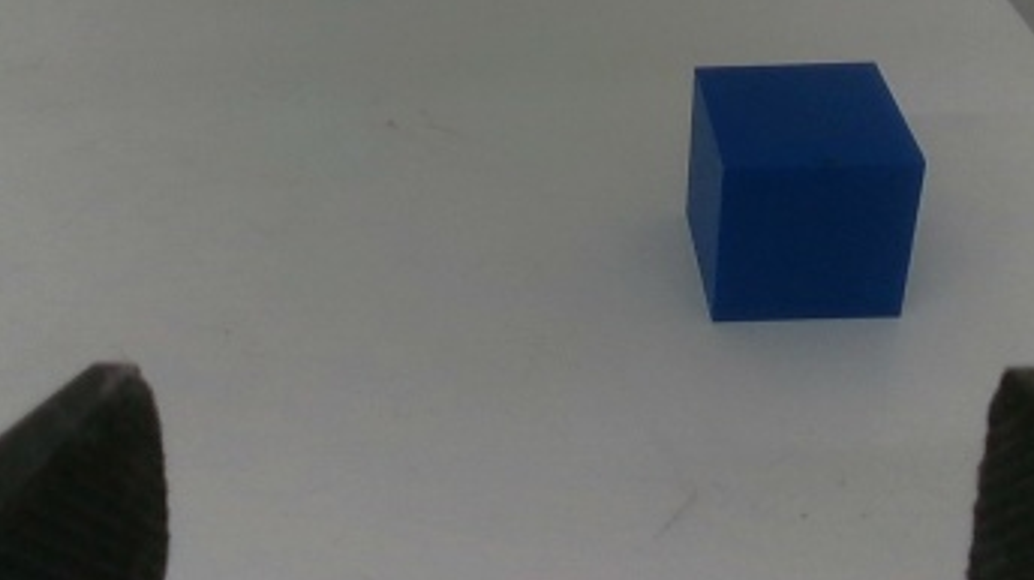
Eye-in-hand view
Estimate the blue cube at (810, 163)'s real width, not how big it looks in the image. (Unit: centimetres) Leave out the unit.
6.3
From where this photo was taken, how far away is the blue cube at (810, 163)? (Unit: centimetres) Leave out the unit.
34.0
